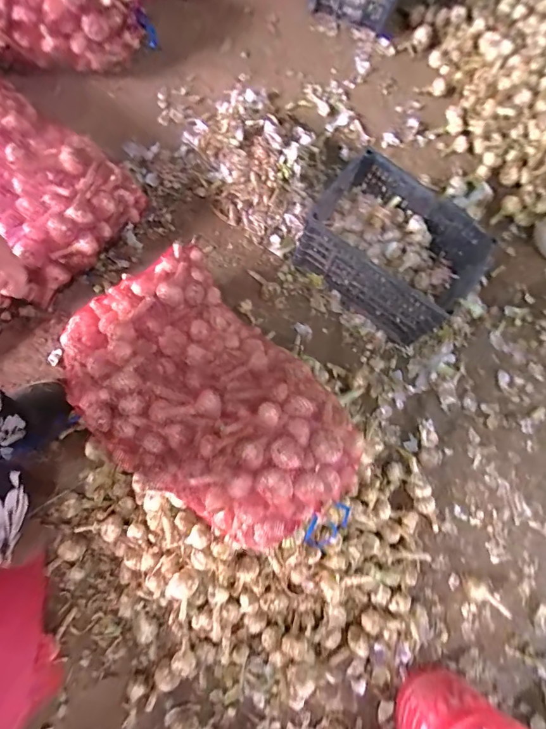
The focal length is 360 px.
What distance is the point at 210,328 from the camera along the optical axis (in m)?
0.83

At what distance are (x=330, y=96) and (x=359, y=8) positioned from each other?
0.22 metres

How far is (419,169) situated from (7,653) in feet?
5.34

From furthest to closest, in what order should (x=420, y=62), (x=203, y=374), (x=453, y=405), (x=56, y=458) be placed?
1. (x=420, y=62)
2. (x=453, y=405)
3. (x=56, y=458)
4. (x=203, y=374)

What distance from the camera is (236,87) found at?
3.600 ft

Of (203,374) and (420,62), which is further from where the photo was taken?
(420,62)

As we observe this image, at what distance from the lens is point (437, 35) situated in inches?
43.74

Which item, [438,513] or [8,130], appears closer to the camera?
[8,130]

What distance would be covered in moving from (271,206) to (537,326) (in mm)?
859

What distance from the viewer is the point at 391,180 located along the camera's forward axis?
3.421 ft

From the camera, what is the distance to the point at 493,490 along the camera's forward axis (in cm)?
96.9

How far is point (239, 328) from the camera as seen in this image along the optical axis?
0.85 m

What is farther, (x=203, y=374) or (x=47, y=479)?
(x=47, y=479)

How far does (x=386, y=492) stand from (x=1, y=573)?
889 mm

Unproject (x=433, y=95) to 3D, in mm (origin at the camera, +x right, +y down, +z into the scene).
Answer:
(542, -908, 1230)

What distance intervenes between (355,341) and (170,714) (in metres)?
1.00

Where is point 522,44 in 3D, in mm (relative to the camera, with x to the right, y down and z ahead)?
(726, -932, 1060)

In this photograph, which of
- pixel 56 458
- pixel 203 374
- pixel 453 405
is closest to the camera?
pixel 203 374

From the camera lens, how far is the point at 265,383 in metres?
0.72

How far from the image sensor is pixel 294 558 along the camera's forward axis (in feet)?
2.57

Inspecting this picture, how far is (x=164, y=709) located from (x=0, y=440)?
2.294 feet

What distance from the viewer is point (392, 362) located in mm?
1038

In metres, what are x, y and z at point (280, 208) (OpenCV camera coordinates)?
(0.023, -0.455, 1.062)
